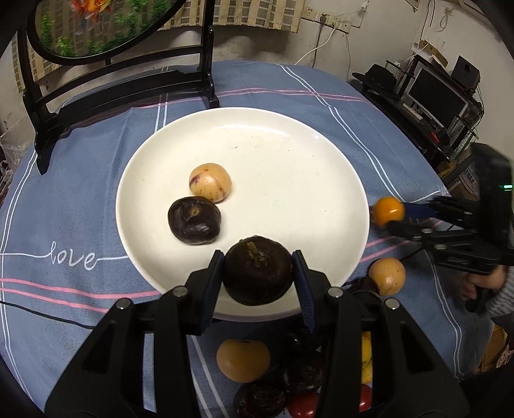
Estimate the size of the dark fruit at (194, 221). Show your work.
True size ≈ 4.1 cm
Edges: (194, 196), (194, 244)
Size in pixels = 244 − 196 = 48 px
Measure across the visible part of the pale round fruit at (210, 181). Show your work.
True size ≈ 4.1 cm
Edges: (190, 174), (231, 188)
Size in pixels = √((231 − 190)² + (188 − 174)²) = 43 px
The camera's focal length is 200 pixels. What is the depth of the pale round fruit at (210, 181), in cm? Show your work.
Distance = focal length × true size / size in pixels = 200 × 4.1 / 43 = 19.1 cm
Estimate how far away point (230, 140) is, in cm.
24.7
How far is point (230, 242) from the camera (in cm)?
17.4
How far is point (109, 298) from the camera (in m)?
0.126
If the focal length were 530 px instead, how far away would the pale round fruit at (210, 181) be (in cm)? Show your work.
Distance = focal length × true size / size in pixels = 530 × 4.1 / 43 = 50.5 cm
